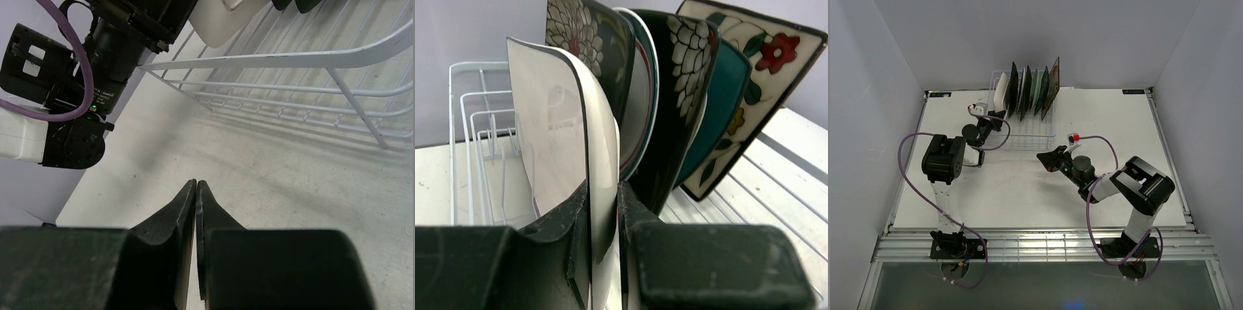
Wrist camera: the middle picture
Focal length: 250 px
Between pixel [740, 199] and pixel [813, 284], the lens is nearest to pixel [813, 284].
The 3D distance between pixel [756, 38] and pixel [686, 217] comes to 0.221 m.
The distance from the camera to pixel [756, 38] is 0.280 m.
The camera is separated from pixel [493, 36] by 0.316 m.
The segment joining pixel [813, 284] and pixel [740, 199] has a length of 0.122 m.
